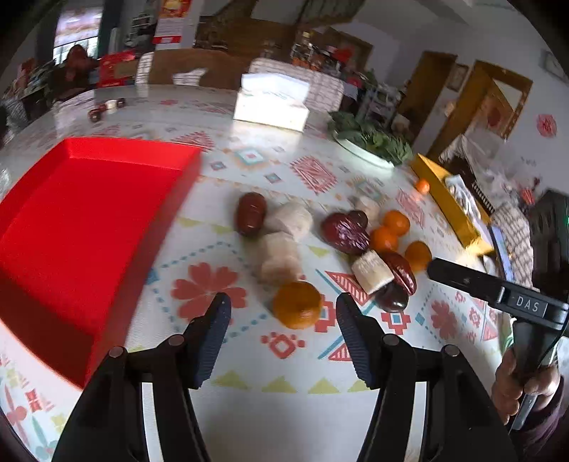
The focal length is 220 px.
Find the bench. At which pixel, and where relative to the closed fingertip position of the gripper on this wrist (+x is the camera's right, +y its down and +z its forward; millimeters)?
[284,387], offset (1, 61, -13)

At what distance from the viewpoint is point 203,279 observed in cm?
15.4

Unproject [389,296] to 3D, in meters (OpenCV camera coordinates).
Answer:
(0.090, 0.049, 0.167)

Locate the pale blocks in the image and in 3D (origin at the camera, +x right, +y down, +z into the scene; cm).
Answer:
[279, 256], at (-0.3, 1.1, 14.8)

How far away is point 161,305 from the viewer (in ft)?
0.426

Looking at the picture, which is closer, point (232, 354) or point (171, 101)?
point (232, 354)

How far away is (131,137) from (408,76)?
14.740ft

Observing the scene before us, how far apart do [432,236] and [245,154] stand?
0.316m

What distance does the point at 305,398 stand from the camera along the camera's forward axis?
115 mm

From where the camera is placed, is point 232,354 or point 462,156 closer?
point 232,354

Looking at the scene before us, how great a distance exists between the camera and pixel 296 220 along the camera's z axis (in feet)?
0.583

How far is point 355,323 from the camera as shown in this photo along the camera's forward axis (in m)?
0.083

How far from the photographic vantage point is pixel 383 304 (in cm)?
16.9

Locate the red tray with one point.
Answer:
[81,227]

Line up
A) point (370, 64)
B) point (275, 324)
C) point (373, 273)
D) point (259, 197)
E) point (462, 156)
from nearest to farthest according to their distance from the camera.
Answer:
point (275, 324) < point (373, 273) < point (259, 197) < point (462, 156) < point (370, 64)

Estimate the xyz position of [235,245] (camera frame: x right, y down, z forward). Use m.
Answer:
(-0.041, 0.005, 0.183)

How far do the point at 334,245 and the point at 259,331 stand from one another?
0.333ft

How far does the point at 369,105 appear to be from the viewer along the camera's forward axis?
315.2 cm

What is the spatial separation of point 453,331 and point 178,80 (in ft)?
3.567

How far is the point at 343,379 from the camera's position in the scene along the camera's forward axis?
129mm
